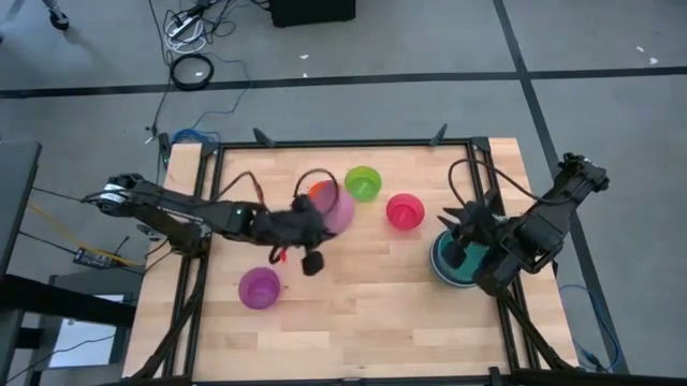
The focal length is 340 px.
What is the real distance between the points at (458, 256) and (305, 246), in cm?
33.0
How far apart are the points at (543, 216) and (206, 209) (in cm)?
61.9
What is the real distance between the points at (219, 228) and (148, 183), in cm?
16.1
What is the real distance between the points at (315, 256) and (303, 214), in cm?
9.4
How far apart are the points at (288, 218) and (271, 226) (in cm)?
3.6
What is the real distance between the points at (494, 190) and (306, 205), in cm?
39.7
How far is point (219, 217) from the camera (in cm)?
67.4
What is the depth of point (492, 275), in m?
0.587
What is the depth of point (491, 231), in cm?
66.7
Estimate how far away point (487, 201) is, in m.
0.707
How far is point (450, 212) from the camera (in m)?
0.772
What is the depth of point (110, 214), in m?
0.692
